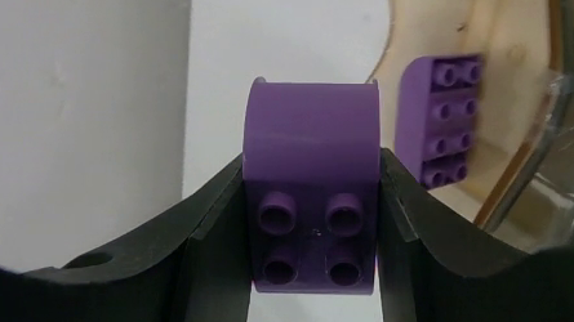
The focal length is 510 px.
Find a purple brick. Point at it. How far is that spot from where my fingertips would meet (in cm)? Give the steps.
Where the fingertips would meet: at (317, 159), depth: about 14.9 cm
Purple brick: at (311, 134), depth: about 11.8 cm
Forward = object depth - fingertip depth = 11.8 - 14.9 = -3.1 cm
Right of the fingertips: about 0.0 cm
Down from the fingertips: about -1.0 cm
Total distance = sqrt(forward^2 + right^2 + down^2) = sqrt((-3.1)^2 + 0.0^2 + (-1.0)^2) = 3.3 cm
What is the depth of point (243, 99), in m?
0.424
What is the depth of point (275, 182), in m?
0.119
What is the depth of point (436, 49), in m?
0.237
